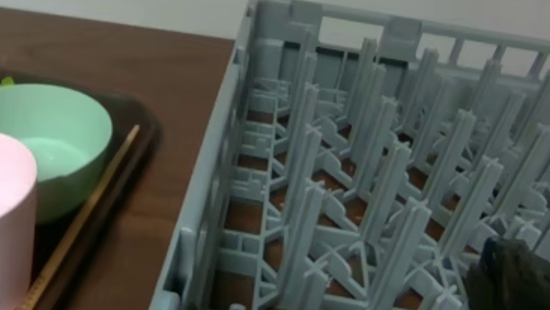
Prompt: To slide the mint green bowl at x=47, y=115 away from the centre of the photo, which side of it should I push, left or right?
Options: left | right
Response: right

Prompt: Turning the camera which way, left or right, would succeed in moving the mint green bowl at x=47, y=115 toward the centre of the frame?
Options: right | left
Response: left

